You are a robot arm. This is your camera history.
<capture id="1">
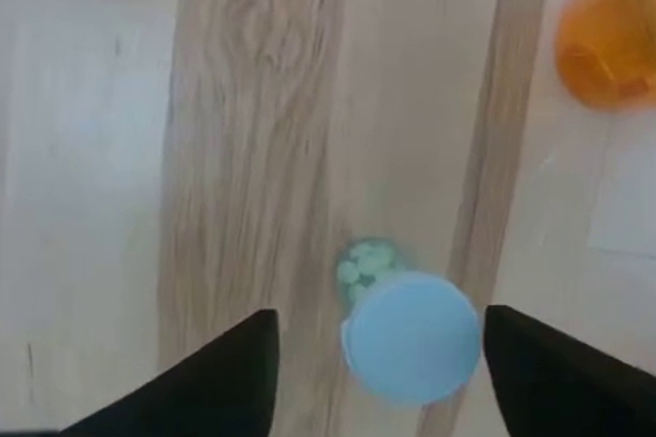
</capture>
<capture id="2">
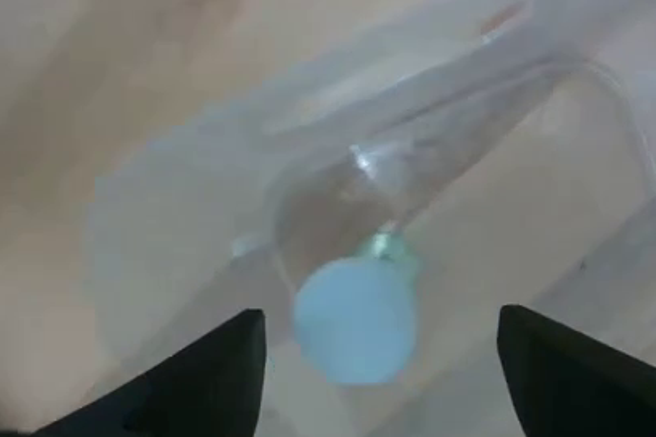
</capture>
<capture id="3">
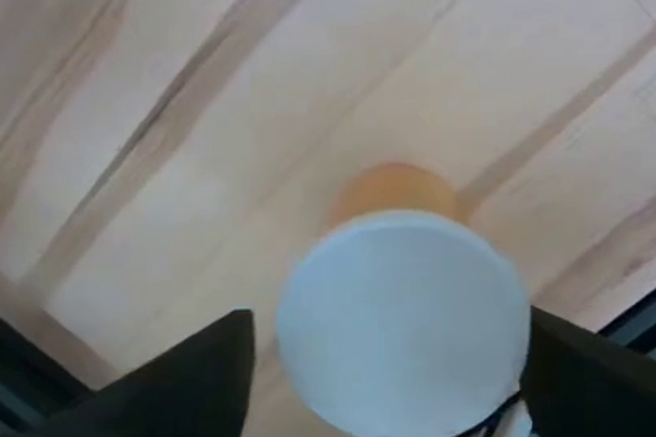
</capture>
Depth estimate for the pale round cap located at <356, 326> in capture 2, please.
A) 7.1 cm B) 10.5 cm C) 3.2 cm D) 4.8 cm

B

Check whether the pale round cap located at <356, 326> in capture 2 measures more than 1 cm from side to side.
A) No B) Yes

B

